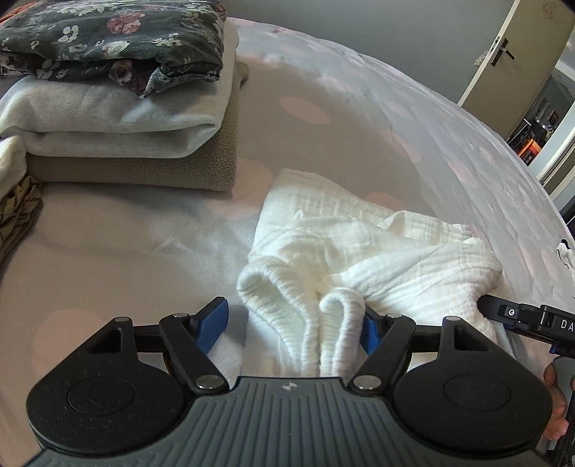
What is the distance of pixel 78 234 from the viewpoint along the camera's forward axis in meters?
0.140

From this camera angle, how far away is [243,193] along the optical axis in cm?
20.2

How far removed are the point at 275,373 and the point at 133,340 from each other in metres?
0.077

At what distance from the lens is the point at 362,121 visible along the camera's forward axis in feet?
1.161

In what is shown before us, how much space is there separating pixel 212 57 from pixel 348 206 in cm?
12.7

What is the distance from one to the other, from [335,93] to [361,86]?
0.446ft

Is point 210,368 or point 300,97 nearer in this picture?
point 210,368

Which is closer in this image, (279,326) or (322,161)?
(279,326)

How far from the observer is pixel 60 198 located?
14.6cm

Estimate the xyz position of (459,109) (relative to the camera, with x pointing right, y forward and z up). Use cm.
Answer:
(70.1, 83.1, 53.2)

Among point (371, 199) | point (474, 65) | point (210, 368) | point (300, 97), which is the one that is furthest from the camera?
point (474, 65)

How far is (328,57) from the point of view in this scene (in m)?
0.577

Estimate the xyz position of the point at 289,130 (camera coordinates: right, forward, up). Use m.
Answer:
(0.002, 0.275, 0.119)

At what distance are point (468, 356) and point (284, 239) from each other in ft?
0.359

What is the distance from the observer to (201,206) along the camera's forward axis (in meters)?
0.184

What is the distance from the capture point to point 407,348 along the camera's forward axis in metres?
0.076

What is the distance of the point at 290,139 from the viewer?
0.265 m

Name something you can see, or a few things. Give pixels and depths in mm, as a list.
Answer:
- bed [323,108]: 340 mm
- garment [359,259]: 156 mm
